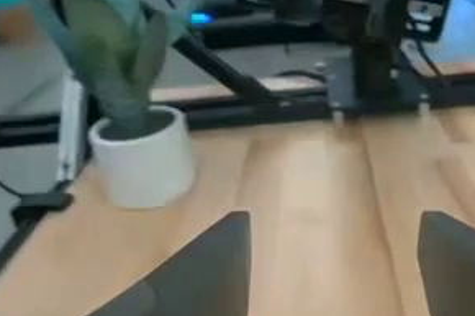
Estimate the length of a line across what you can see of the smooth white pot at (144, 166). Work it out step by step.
Real size ≈ 9.4 cm
Edges: (98, 171), (192, 147)
Size in pixels = √((192 - 98)² + (171 - 147)²) = 97 px
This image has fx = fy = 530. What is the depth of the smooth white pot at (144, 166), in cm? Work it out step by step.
Distance = focal length × real size / size in pixels = 530 × 9.4 / 97 = 51.4 cm
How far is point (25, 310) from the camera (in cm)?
40.8
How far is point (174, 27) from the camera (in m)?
0.494
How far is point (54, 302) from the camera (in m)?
0.414
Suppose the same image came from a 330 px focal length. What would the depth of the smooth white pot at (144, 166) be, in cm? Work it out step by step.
Distance = focal length × real size / size in pixels = 330 × 9.4 / 97 = 32.0 cm
